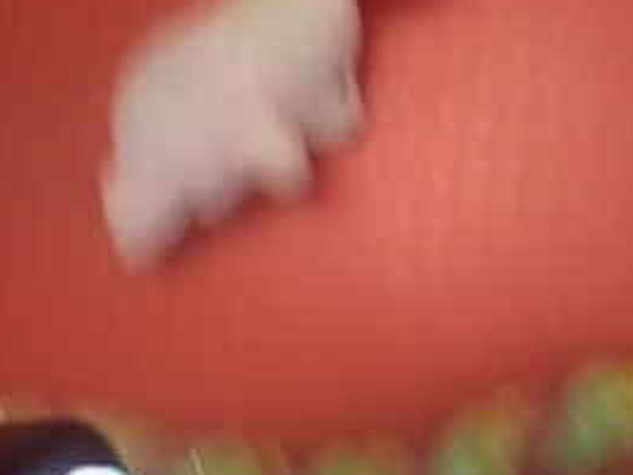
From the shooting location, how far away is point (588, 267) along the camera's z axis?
18.7 cm

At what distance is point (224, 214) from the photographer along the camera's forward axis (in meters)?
0.212

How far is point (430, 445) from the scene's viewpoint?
0.195 m

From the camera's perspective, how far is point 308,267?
0.679 ft

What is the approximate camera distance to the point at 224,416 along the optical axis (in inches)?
8.28

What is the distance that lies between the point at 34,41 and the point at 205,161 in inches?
2.53

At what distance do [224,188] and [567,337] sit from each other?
0.094 metres

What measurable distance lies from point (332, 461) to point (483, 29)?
11.5 cm

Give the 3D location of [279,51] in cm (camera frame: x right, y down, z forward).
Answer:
(-1.0, -4.7, 20.1)

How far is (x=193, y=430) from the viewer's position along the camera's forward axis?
212 mm

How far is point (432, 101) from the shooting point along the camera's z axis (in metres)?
0.199

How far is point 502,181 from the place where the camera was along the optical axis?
0.195m

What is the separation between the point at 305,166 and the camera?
0.676 ft

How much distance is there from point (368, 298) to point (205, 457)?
2.29 inches

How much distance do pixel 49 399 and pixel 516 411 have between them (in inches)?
4.89

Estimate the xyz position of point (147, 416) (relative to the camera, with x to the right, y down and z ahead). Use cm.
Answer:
(-4.4, 4.6, 21.6)

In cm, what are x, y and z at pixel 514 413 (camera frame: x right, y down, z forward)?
(4.7, 4.3, 19.0)

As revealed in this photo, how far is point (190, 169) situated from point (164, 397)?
5.9 centimetres
